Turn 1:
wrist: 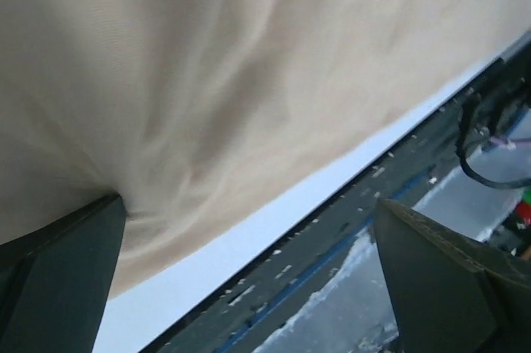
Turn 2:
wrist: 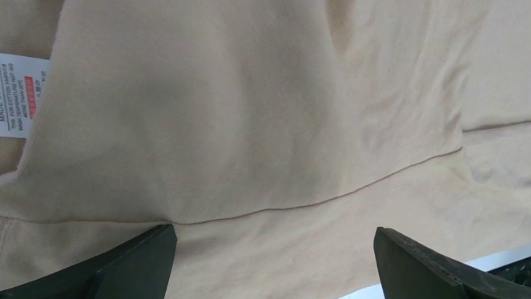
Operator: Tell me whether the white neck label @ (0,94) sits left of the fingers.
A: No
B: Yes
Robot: B
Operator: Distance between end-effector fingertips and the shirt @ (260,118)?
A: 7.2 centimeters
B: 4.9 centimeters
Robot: B
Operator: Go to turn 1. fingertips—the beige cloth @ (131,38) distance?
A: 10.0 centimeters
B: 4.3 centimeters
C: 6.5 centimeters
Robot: C
